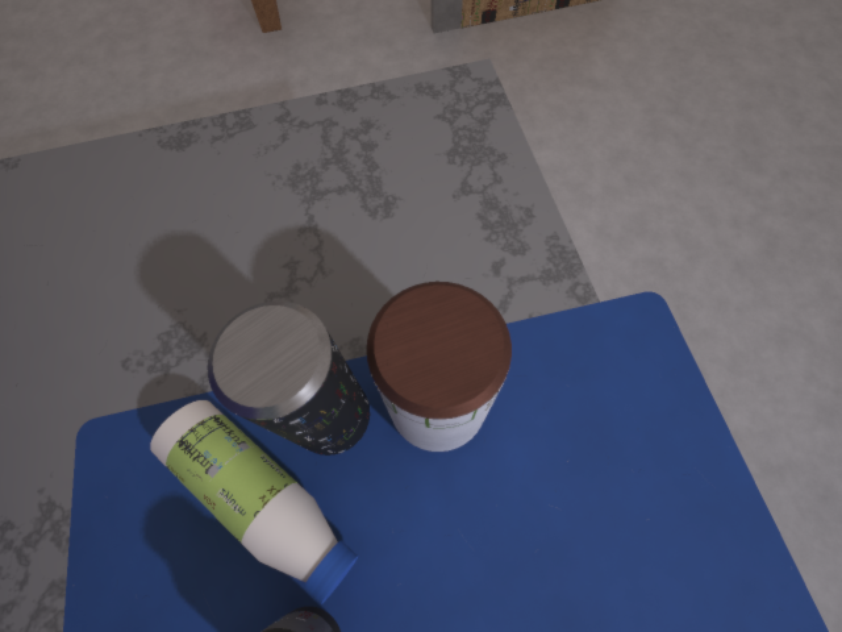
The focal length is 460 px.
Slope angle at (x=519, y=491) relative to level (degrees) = 0
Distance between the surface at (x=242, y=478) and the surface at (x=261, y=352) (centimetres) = 10.8
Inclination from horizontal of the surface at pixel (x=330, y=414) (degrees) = 90
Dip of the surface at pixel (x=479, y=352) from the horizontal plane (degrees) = 0
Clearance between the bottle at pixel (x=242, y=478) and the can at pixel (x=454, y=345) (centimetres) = 6.4
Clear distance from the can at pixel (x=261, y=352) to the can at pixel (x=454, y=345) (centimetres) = 1.3
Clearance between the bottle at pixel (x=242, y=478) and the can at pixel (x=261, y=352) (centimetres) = 1.7
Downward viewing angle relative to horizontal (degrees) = 67
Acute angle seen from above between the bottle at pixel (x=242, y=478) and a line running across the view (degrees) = 38
